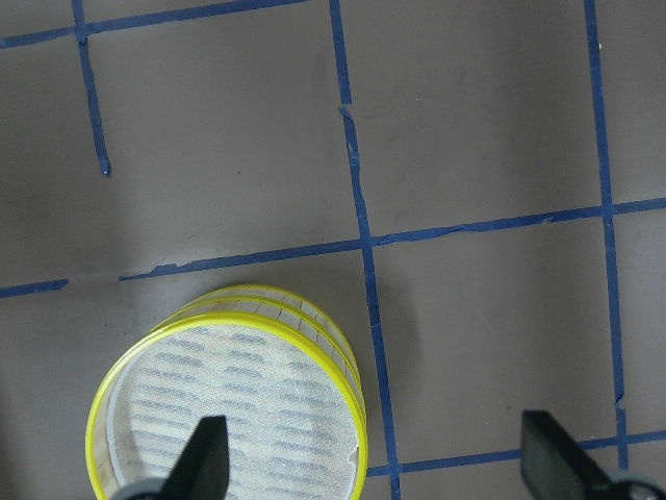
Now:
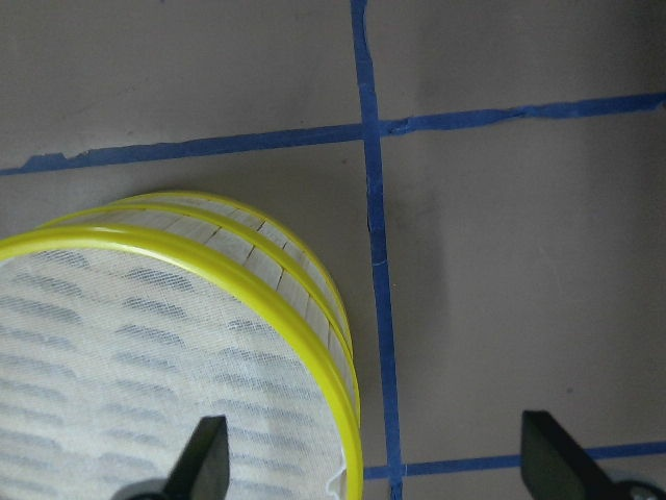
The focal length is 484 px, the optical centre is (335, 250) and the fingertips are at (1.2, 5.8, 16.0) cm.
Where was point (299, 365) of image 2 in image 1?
[329, 387]
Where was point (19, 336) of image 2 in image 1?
[167, 376]
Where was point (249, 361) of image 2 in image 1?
[300, 386]
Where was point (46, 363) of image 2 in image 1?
[182, 391]
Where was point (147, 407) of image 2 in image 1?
[240, 416]
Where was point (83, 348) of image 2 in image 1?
[204, 381]
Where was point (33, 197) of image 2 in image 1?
[156, 291]
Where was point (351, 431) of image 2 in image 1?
[361, 425]
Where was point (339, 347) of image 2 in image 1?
[352, 378]
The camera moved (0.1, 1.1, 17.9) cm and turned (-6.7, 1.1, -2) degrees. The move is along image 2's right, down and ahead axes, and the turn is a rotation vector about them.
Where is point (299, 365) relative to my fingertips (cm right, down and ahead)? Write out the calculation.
Same point in image 1: (329, 387)
Lens distortion: small
Without the rotation = (329, 387) rotated by (6.7, -1.1, 2) degrees = (316, 327)
Disparity in y = 327 − 365 = -38 px
Pixels from centre = 327 − 250 = 77 px
Depth = (focal length × move down − pixels from centre × move ahead) ÷ disparity = (484 × 1.1 − 77 × 17.9) ÷ (-38) = (532.4 − 1378.3) ÷ (-38) = -845.9 ÷ (-38) = 22.3 cm
Right of the camera = (x − centre x) × depth ÷ focal length = (299 − 335) × 22.3 ÷ 484 = -1.7 cm
Down from the camera = (y − centre y) × depth ÷ focal length = (365 − 250) × 22.3 ÷ 484 = 5.3 cm
Offset = (right, down, depth) − fingertips = (-1.7, 5.3, 22.3) − (1.2, 5.8, 16.0) = (-2.9, -0.5, 6.3) cm
Between the fingers? no
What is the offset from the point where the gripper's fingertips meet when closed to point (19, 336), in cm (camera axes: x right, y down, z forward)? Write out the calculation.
Same point in image 1: (167, 376)
Lens distortion: small
Without the rotation = (167, 376) rotated by (6.7, -1.1, 2) degrees = (157, 312)
Disparity in x = 157 − 19 = 138 px
Pixels from centre = 157 − 335 = -178 px
Depth = (focal length × move right − pixels from centre × move ahead) ÷ disparity = (484 × 0.1 − (-178) × 17.9) ÷ 138 = (48.4 − (-3186.2)) ÷ 138 = 3234.6 ÷ 138 = 23.4 cm
Right of the camera = (x − centre x) × depth ÷ focal length = (19 − 335) × 23.4 ÷ 484 = -15.3 cm
Down from the camera = (y − centre y) × depth ÷ focal length = (336 − 250) × 23.4 ÷ 484 = 4.2 cm
Offset = (right, down, depth) − fingertips = (-15.3, 4.2, 23.4) − (1.2, 5.8, 16.0) = (-16.5, -1.6, 7.4) cm
Between the fingers? no
